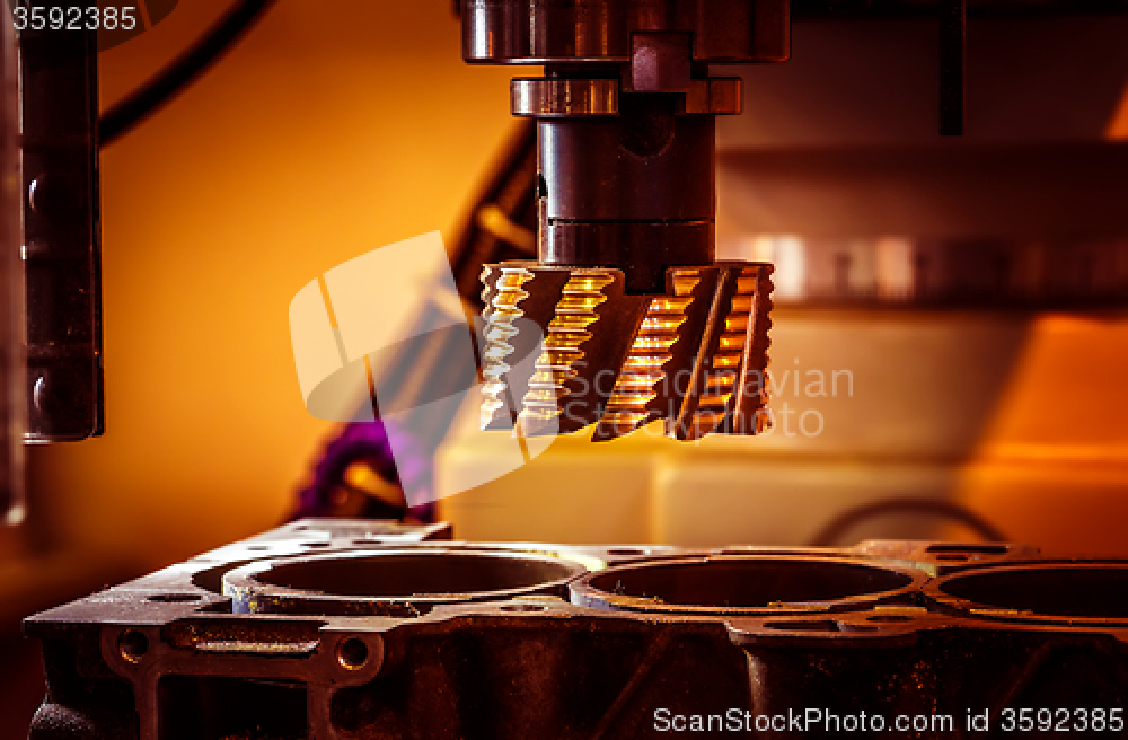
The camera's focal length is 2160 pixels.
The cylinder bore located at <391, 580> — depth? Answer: 55.0 cm
